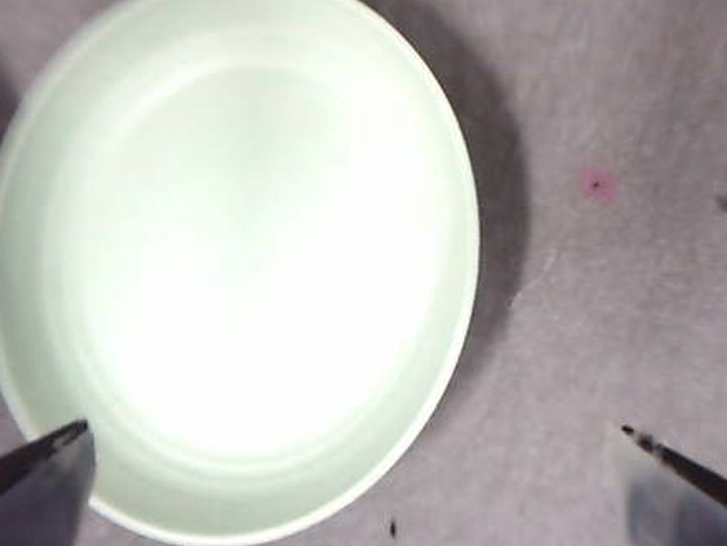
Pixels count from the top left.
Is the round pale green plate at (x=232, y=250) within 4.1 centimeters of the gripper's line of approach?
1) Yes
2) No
2
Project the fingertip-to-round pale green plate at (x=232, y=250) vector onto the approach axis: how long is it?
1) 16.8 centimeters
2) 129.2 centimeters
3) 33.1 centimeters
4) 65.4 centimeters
1
